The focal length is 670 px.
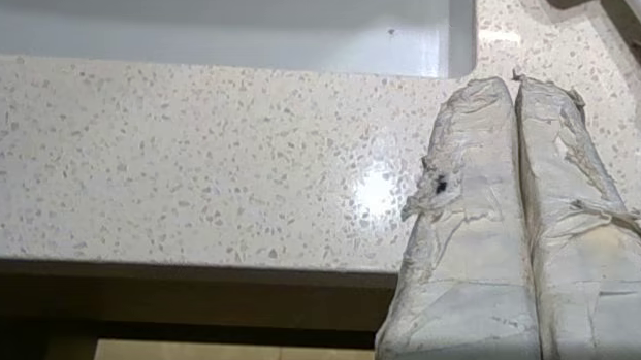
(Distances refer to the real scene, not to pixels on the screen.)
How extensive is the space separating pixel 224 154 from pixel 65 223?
0.287 ft

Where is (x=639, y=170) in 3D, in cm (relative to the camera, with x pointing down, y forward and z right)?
(-0.5, 36.9, 19.0)

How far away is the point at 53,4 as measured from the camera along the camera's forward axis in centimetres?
61.4

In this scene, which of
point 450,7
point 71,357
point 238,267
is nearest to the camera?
point 238,267

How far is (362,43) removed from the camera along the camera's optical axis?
1.865 ft

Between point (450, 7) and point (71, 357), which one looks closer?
point (450, 7)

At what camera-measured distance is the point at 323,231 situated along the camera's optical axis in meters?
0.37

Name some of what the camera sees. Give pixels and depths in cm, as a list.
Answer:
- counter (100, 148): 39.8 cm

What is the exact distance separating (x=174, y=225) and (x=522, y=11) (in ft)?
0.82

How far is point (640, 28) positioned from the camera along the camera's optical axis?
1.328 ft

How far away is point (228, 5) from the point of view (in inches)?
23.93

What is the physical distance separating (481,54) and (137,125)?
0.21 m

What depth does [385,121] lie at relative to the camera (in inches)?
15.40

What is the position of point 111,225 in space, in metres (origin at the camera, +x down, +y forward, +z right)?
(0.023, 0.381, -0.107)

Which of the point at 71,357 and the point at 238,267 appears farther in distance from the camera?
the point at 71,357

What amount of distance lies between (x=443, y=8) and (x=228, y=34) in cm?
18.7

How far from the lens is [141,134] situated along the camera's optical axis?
1.309 ft

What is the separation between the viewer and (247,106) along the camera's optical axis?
401 millimetres
